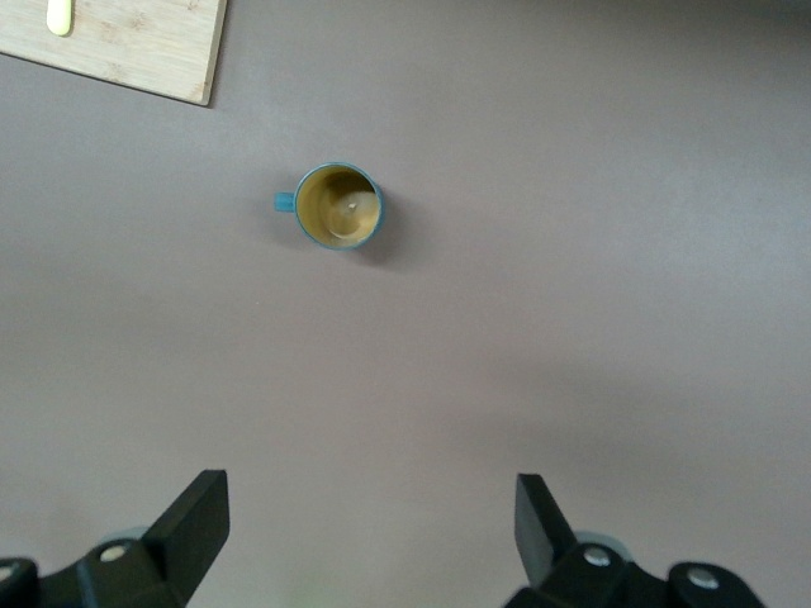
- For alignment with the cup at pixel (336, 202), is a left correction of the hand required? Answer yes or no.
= Yes.
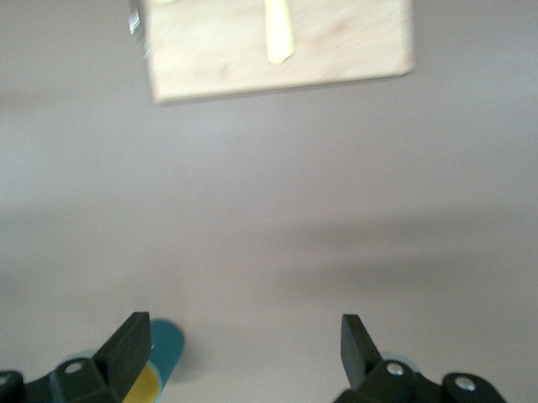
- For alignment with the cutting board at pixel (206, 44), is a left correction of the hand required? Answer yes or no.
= Yes.
